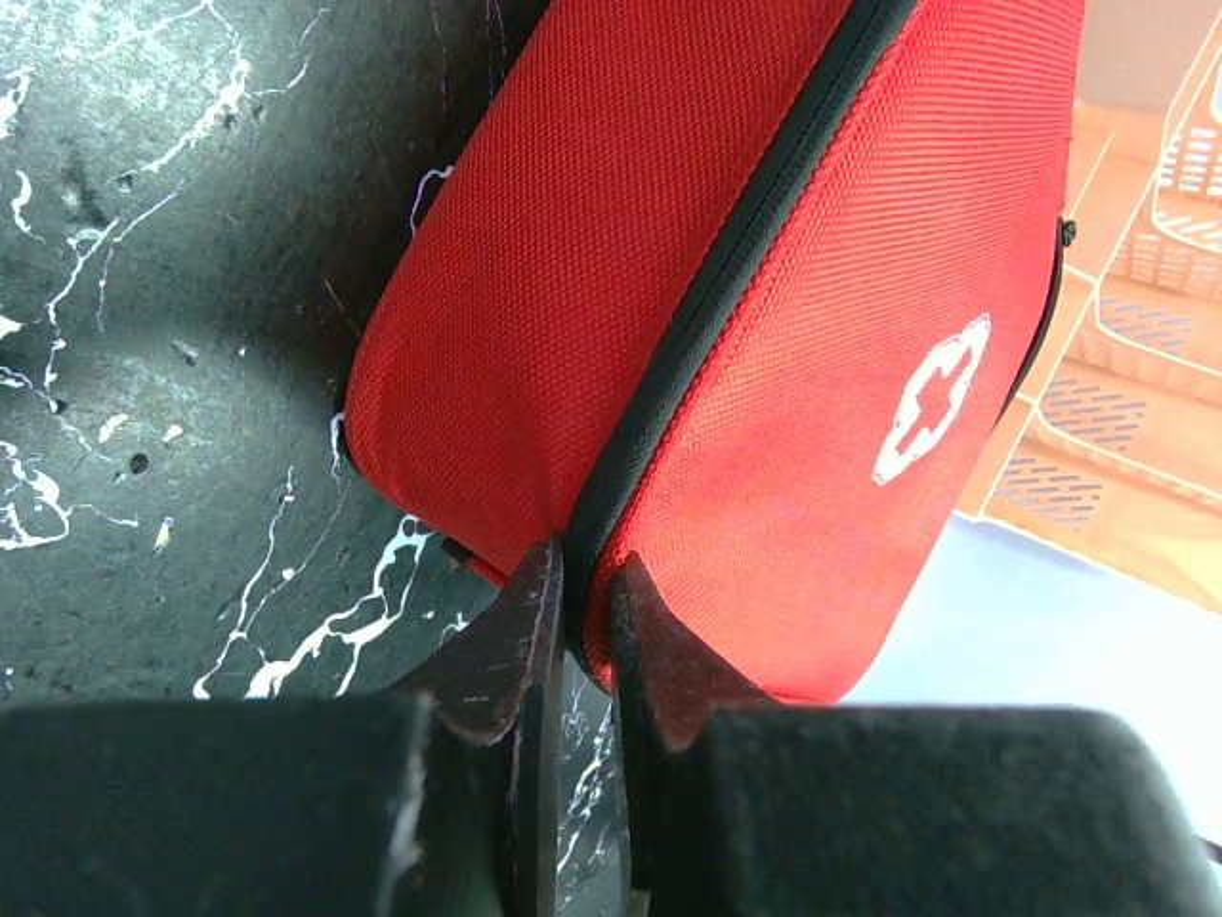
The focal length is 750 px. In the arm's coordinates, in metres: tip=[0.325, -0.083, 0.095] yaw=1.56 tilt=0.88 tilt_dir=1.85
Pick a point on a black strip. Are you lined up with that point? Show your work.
Black strip: pixel (617, 467)
Going straight down, the gripper lands at: (356, 413)
Error right in the image ≈ 0.000 m
Error up in the image ≈ 0.026 m (as if seen from straight overhead; perspective puts the point's pixel below the landing spot)
Image right, in the arm's axes = (cos(yaw), sin(yaw)) = (cos(1.56), sin(1.56)) = (0.011, 1.000)
Image up, in the arm's axes = (-sin(yaw), cos(yaw)) = (-1.000, 0.011)
Move = error right * image right + error up * image up = 0.000 * (0.011, 1.000) + 0.026 * (-1.000, 0.011) = (-0.026, 0.000) m
Goal = tip + move = (0.325, -0.083) + (-0.026, 0.000) = (0.299, -0.083) m
Distance to move = sqrt((-0.026)^2 + 0.000^2) = 0.026 m
Lined up (within 0.02 m)? 0.026 >= 0.02, so no
